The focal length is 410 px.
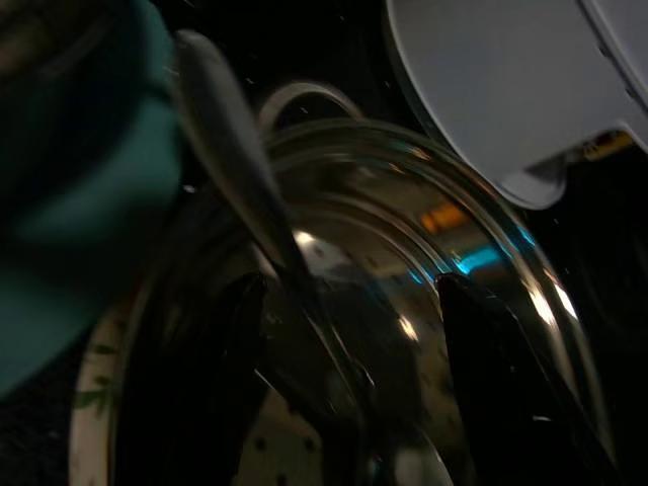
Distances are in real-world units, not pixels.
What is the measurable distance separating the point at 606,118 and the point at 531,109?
0.132ft

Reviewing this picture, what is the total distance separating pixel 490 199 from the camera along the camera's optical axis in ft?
0.68

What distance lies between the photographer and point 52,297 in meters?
0.12

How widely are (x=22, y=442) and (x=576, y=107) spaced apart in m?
0.29

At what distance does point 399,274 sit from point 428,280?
0.050ft

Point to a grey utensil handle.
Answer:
(229, 151)

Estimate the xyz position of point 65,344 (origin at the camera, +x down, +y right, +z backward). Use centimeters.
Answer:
(2.9, -7.2, -11.2)

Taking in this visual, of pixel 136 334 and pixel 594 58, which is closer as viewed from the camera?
pixel 136 334

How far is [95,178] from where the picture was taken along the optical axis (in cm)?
13.2

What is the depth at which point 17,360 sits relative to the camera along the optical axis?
105 mm

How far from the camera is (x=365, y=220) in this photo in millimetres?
202

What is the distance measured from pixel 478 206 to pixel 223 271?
0.434ft

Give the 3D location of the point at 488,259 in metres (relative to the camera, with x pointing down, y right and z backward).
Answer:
(0.010, 0.082, -0.210)

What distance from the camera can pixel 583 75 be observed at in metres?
0.22

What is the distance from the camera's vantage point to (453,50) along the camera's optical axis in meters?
0.26

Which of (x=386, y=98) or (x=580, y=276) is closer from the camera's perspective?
(x=386, y=98)

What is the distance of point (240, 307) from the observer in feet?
0.28

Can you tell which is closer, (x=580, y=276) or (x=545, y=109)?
(x=545, y=109)
